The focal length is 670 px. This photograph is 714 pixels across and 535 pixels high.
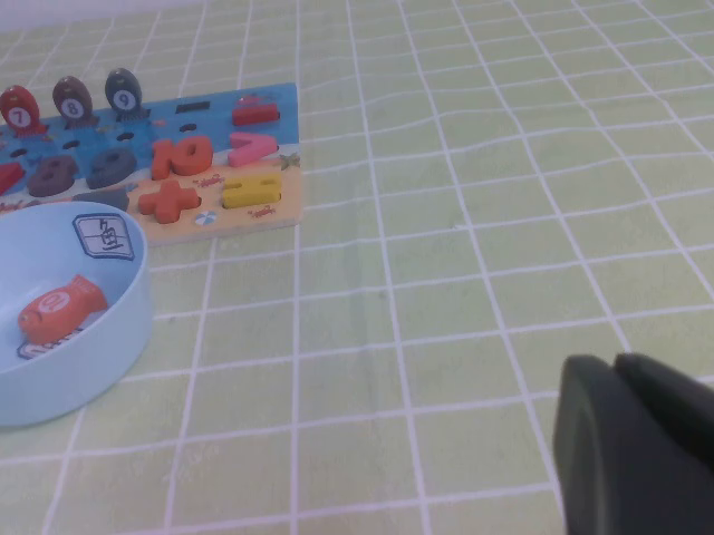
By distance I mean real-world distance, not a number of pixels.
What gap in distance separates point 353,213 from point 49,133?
0.250 m

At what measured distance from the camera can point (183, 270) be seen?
36.3 cm

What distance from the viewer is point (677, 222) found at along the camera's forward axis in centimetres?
33.5

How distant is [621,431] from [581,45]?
0.464 m

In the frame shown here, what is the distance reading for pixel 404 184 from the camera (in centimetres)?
39.2

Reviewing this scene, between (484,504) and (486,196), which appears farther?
(486,196)

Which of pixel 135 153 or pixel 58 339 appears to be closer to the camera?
pixel 58 339

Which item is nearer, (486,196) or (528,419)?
(528,419)

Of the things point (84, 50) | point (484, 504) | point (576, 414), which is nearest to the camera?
point (576, 414)

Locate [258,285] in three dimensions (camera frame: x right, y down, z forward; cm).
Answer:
(-4.6, 0.6, 34.4)

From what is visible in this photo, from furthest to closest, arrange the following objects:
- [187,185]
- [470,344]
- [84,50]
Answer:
[84,50], [187,185], [470,344]

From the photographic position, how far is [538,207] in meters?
0.359

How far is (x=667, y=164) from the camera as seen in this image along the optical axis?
372mm

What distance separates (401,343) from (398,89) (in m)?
0.242

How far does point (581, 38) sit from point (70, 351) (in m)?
0.416

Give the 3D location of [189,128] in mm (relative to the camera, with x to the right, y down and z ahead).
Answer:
(-109, -101, 463)

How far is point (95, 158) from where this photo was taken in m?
0.443

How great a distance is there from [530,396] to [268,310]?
0.130 metres

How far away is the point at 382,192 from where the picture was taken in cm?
38.9

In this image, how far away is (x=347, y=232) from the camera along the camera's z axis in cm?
36.6

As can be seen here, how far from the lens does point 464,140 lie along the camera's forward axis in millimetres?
417

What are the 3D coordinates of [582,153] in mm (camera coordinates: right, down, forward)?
(135, -70, 390)

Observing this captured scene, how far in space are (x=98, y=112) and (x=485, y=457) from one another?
0.385 m
